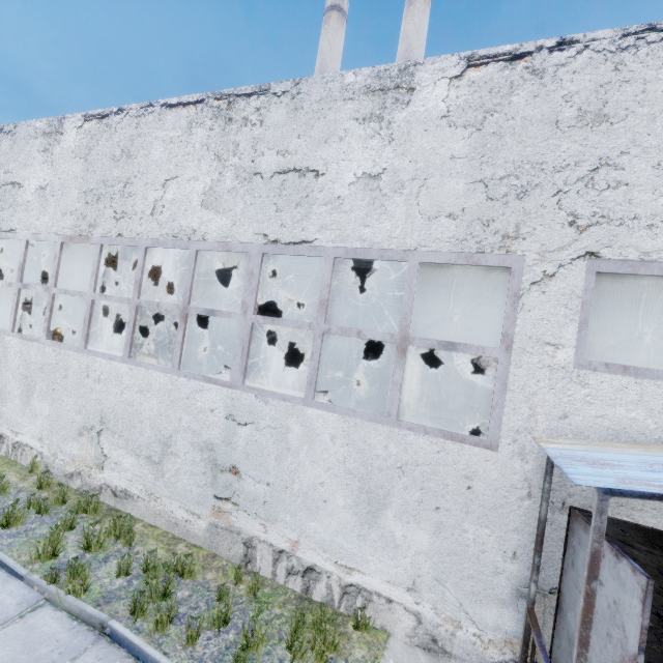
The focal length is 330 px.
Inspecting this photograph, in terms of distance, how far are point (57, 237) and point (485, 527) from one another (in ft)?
32.6

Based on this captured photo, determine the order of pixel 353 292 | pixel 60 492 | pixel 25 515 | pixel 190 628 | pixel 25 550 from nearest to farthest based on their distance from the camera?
pixel 190 628
pixel 25 550
pixel 25 515
pixel 60 492
pixel 353 292

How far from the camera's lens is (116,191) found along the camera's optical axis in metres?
6.90

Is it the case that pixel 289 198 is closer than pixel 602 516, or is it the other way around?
pixel 602 516

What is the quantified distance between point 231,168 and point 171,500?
19.7 feet

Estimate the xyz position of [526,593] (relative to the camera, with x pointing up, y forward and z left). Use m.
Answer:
(-3.10, 3.93, -2.32)

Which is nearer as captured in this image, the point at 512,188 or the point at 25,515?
the point at 512,188

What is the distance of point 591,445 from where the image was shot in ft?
11.6

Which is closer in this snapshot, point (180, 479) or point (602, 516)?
point (602, 516)

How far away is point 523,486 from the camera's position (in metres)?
4.02

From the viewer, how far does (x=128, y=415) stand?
6.36 metres

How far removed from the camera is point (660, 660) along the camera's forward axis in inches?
179

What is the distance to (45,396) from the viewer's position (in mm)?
7273

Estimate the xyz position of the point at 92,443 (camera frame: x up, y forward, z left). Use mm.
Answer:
(-2257, 6656, 4795)

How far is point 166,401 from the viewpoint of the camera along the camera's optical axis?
19.9 feet

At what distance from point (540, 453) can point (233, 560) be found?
4859mm

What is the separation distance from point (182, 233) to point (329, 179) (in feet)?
9.75

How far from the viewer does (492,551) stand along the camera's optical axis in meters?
4.09

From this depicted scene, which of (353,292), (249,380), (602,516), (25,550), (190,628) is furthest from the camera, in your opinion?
(353,292)

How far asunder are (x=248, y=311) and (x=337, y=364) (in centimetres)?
783

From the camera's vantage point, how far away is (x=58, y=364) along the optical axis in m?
7.18

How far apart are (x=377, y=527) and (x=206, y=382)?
3577mm

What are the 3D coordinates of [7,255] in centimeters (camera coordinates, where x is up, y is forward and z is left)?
(363, 1580, 1543)
